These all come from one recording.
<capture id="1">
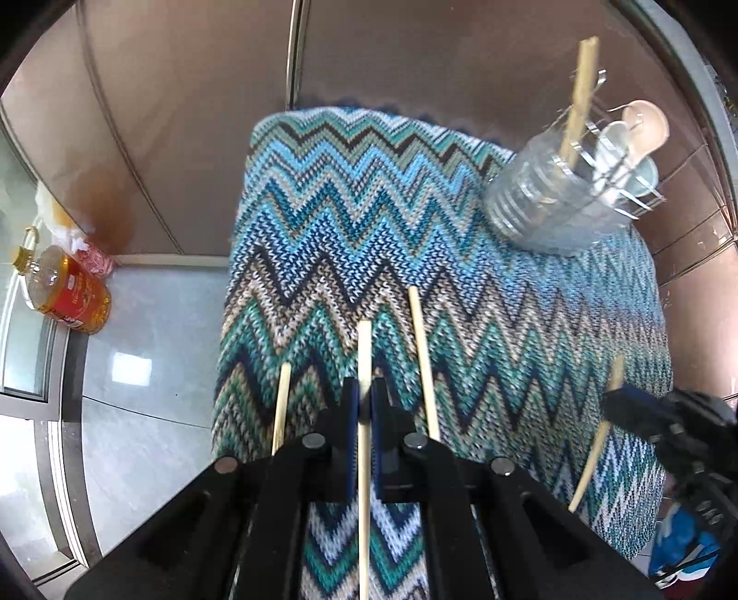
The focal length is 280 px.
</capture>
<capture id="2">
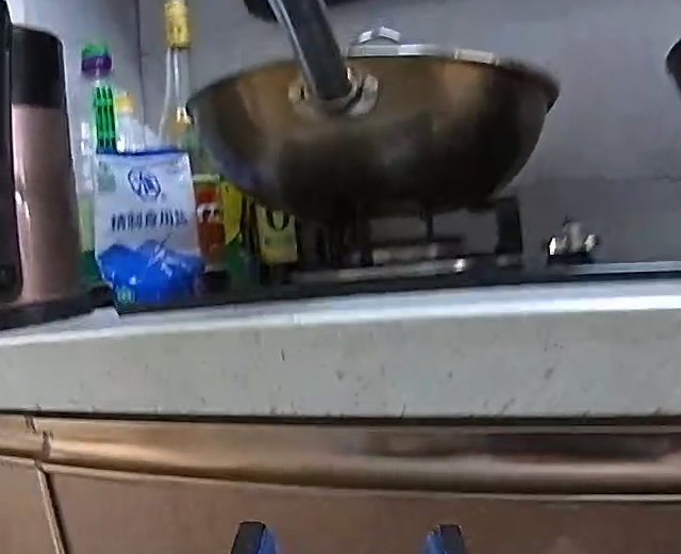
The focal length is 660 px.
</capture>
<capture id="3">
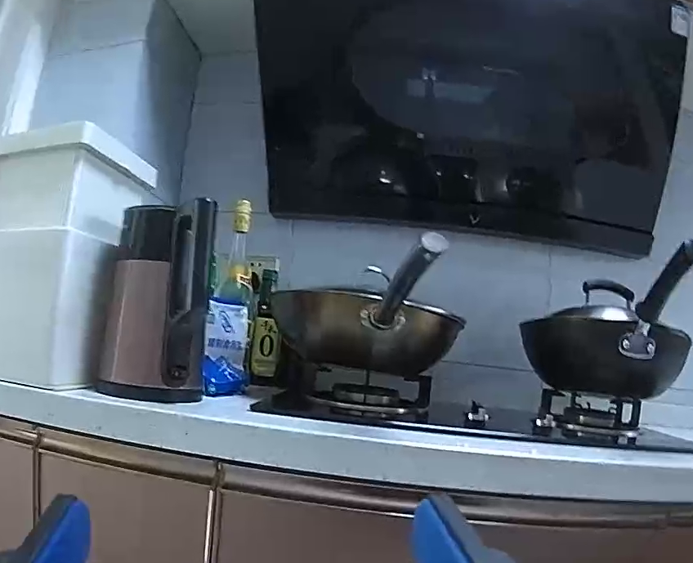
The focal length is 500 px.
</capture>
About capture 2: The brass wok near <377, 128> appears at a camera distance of 46.9 centimeters.
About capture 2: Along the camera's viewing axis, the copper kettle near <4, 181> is 43.8 centimeters out.
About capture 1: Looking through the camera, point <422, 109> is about 24.8 centimeters away.
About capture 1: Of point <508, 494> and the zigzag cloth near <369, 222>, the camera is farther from the zigzag cloth near <369, 222>.
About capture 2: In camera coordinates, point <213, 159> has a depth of 57.2 centimeters.
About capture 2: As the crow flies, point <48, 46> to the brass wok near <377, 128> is 29.8 centimeters.
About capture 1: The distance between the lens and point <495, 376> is 18.0 centimeters.
